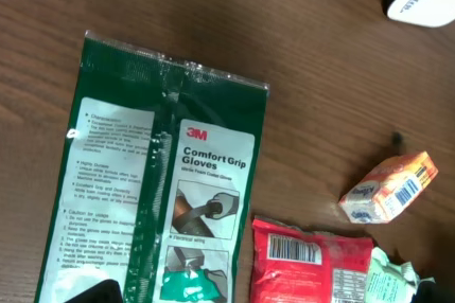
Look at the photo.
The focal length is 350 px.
Suppose the picture is rotated 180 degrees. Which side of the gripper would the white barcode scanner then be on, left or right? Answer: left
Suppose the picture is rotated 360 degrees. Which side of the gripper would the white barcode scanner then be on, left or right? Answer: right
If y grows downward from the top of the photo, does the white barcode scanner have a bigger y than the small orange packet @ (395,182)? Answer: no
If the items were numbered upward starting from the bottom of the picture, which of the white barcode scanner or the small orange packet @ (395,182) gets the larger number? Answer: the white barcode scanner
